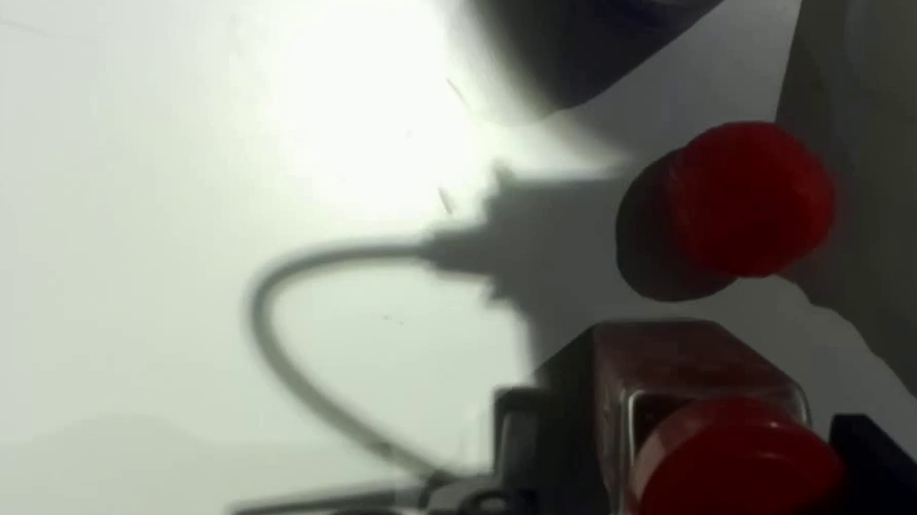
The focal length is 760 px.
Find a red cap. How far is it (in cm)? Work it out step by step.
Location: (736, 473)
Opposite edges: (638, 513), (843, 502)
Size in the image = √((843 - 638)² + (513 - 502)²) = 205 px
Physical size ≈ 3.7 cm
Distance = focal length × physical size / size in the image = 760 × 3.7 / 205 = 13.7 cm
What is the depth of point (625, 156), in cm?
23.9
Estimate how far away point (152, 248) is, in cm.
24.3
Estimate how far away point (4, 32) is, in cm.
22.6
